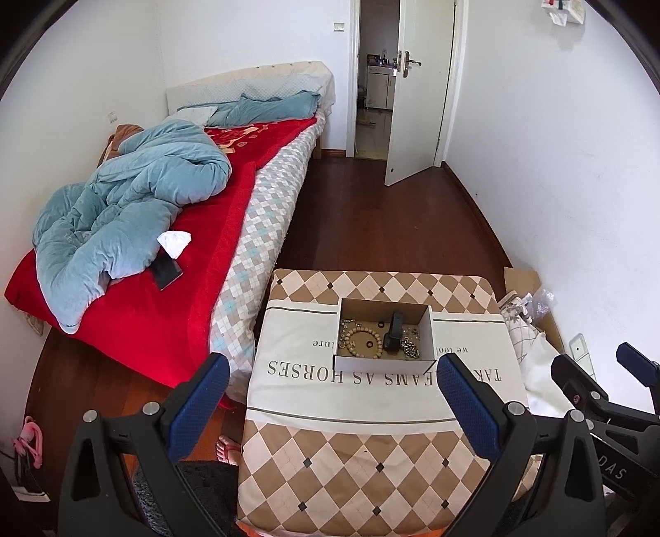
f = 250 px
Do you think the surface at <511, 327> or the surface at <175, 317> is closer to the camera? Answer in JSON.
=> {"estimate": "surface at <175, 317>"}
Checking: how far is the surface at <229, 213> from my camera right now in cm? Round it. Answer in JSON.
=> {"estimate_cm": 70}
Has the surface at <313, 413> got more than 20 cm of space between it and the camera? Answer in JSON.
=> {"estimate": true}
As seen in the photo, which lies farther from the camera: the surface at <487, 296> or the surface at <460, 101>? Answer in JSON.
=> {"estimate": "surface at <460, 101>"}
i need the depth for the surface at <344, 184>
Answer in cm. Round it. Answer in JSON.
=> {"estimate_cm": 185}
